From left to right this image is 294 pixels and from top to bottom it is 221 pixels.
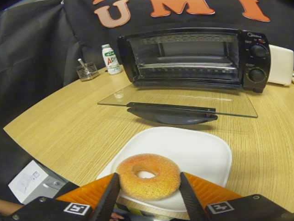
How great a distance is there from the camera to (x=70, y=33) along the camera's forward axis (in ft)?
2.968

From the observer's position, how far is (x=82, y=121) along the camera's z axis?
0.340m

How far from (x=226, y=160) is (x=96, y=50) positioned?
3.773ft

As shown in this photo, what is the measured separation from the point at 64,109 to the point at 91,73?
362 millimetres

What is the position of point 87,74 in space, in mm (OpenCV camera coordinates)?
(-302, -217, 708)

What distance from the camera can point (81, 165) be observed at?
0.694 ft

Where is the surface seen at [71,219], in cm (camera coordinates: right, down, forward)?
(-4.3, 6.6, 5.3)

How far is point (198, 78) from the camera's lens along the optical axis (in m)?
0.359

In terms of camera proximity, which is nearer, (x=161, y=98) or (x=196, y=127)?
(x=196, y=127)

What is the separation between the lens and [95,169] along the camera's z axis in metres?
0.201

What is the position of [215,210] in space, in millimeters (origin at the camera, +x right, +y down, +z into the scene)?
(40, 65, 61)

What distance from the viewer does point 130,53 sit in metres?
0.379

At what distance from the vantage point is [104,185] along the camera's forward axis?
11.4cm

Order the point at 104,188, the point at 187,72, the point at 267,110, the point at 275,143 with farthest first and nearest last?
1. the point at 187,72
2. the point at 267,110
3. the point at 275,143
4. the point at 104,188

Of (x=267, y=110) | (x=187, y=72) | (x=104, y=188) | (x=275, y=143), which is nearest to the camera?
(x=104, y=188)

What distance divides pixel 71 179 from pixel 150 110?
0.589ft

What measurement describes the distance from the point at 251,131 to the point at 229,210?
19.5 cm

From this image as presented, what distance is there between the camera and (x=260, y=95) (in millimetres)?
298

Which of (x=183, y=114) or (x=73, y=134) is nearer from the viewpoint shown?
(x=183, y=114)

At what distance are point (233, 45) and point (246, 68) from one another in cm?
7.2

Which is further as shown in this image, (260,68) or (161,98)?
(161,98)

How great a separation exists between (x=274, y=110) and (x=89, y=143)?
38.8 centimetres

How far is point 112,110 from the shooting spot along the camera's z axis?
35.1 cm
